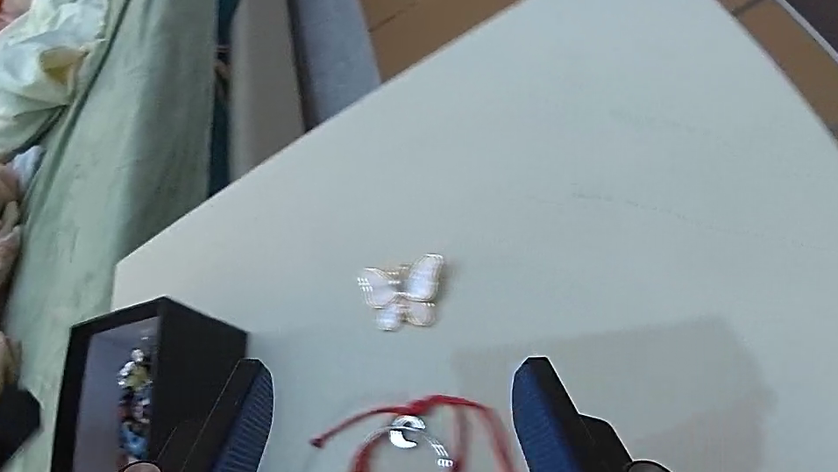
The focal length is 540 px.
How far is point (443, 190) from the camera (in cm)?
24.8
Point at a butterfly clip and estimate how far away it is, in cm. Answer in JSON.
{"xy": [404, 292], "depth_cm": 23.3}
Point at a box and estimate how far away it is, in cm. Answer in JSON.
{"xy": [154, 361], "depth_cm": 22.6}
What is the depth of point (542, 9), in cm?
25.5
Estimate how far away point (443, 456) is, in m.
0.195
